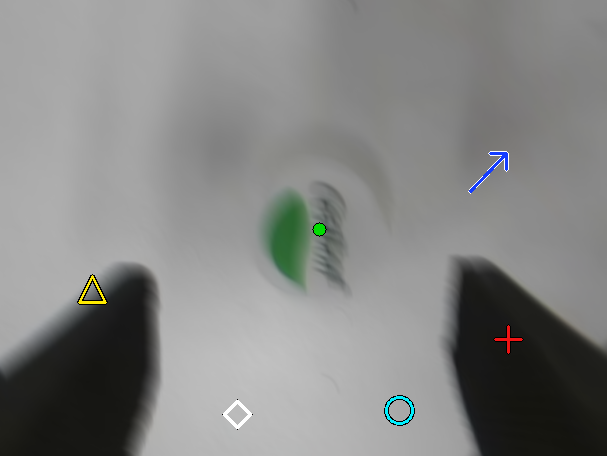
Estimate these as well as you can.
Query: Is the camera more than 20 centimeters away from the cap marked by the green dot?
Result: No.
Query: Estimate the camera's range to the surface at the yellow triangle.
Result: 16.1 centimeters.
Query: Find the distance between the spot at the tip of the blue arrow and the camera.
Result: 14.5 centimeters.
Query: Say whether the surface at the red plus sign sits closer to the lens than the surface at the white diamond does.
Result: Yes.
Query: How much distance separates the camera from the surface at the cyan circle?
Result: 16.4 centimeters.
